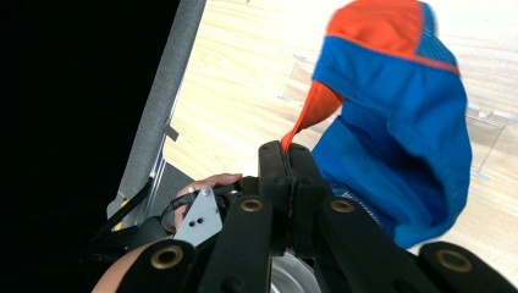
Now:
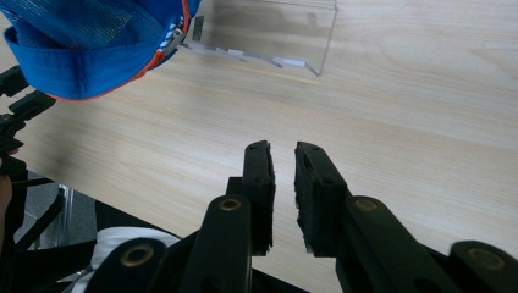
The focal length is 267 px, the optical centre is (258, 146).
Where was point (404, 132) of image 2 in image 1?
out of view
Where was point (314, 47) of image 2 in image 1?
[476, 150]
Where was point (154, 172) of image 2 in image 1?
hidden
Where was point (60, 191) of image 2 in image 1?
[149, 178]
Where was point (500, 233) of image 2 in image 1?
out of view
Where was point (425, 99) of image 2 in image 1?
out of view
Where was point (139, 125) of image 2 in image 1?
hidden
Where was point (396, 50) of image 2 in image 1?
out of view
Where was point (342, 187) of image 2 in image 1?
on the gripper
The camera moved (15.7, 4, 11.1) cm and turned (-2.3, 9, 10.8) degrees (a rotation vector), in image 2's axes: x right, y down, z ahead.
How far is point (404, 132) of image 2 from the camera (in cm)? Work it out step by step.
Match in image 1: out of view, so can't triangulate
Depth ≈ 23.1 cm
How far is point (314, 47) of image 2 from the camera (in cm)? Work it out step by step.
Match in image 1: (476, 150)
Lens distortion: small
Corrected for the turn = (476, 150) rotated by (2.3, -9, -10.8) degrees = (411, 106)
Shift in x = 411 - 314 = 97 px
Pixels from centre = 411 - 258 = 153 px
Depth = (focal length · move right - pixels from centre · move ahead) / shift = (267 · 15.7 - 153 · 11.1) / 97 = (4191.9 - 1698.3) / 97 = 2493.6 / 97 = 25.7 cm
